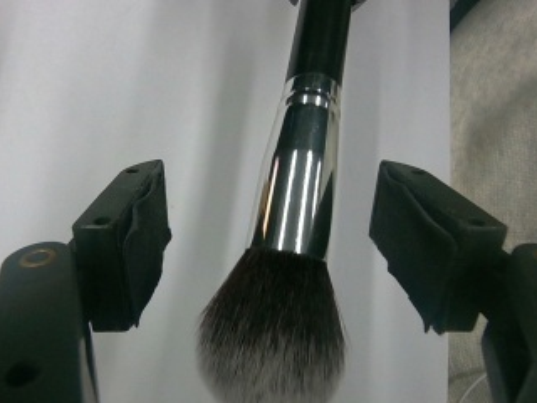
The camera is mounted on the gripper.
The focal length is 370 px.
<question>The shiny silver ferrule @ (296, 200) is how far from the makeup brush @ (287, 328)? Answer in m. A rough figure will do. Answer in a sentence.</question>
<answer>The segment joining the makeup brush @ (287, 328) and the shiny silver ferrule @ (296, 200) has a length of 0.03 meters.</answer>
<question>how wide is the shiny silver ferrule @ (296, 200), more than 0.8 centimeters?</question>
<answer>Yes.</answer>
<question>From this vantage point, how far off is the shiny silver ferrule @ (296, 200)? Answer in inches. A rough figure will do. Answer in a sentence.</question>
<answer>The distance between the lens and the shiny silver ferrule @ (296, 200) is 4 inches.</answer>
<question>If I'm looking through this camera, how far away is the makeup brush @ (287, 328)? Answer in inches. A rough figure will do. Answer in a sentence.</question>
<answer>From the viewpoint of this photo, the makeup brush @ (287, 328) is 3 inches away.</answer>
